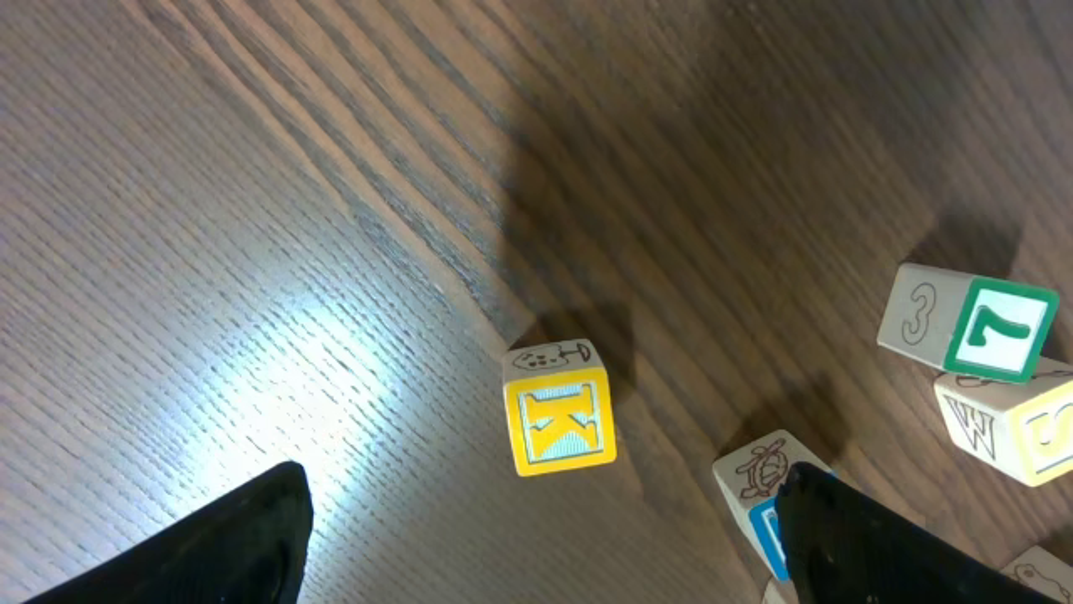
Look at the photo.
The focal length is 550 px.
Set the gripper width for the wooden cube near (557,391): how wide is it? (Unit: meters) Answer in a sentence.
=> I'd put it at 0.029 m.
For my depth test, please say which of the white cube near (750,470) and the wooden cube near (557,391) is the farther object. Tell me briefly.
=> The white cube, I'd say.
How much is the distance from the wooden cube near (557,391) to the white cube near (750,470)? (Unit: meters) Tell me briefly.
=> 0.079 m or so.
